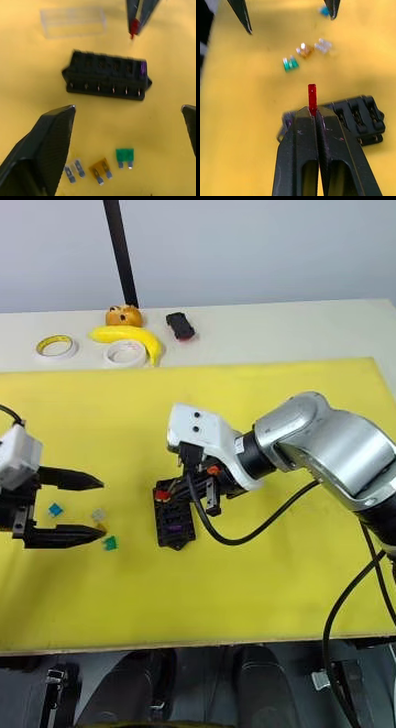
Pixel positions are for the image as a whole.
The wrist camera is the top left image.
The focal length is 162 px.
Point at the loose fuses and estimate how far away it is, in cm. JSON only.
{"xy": [102, 168], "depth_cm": 15.1}
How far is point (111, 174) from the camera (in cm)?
14.9
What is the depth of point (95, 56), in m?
0.18
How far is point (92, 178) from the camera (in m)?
0.15
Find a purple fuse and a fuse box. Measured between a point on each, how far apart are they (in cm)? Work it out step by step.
Purple fuse: at (143, 67), depth ≈ 18.1 cm
Fuse box: at (107, 75), depth ≈ 17.2 cm
Difference across the image ≈ 4.1 cm
Depth difference = 18.1 − 17.2 = 0.9 cm
Distance = √(difference across the image² + depth difference²) = √(4.1² + 0.9²) = 4.2 cm
